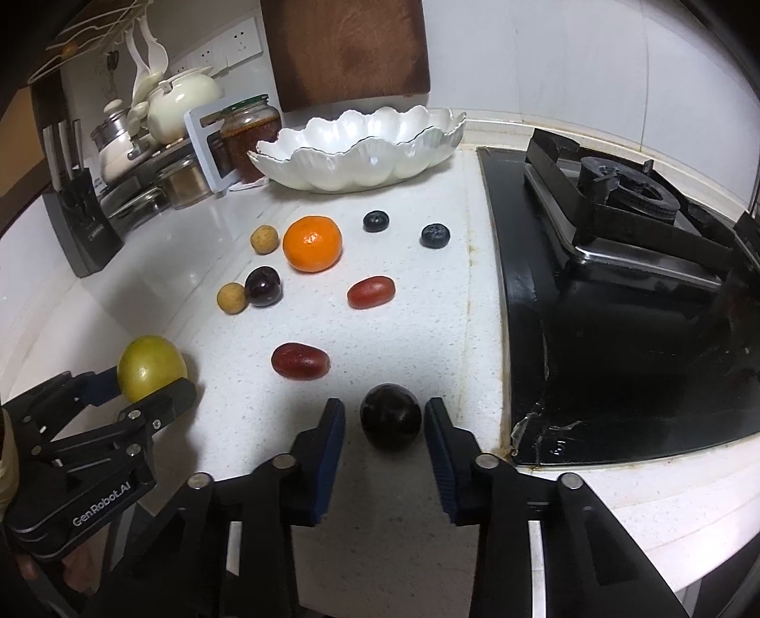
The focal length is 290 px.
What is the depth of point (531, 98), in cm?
33.0
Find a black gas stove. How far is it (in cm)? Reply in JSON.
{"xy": [631, 290], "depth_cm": 15.6}
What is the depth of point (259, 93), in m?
0.400
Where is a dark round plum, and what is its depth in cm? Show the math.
Position in the image: (389, 412)
Opposite edges: (360, 417), (421, 417)
Apparent size = 421 − 360 = 61 px
True size ≈ 2.5 cm
Depth = focal length × true size / apparent size = 290 × 2.5 / 61 = 11.9 cm
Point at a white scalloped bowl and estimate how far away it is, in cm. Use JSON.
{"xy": [357, 151], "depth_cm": 23.0}
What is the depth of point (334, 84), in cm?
36.1
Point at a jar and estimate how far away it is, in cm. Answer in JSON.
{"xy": [251, 121], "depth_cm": 32.9}
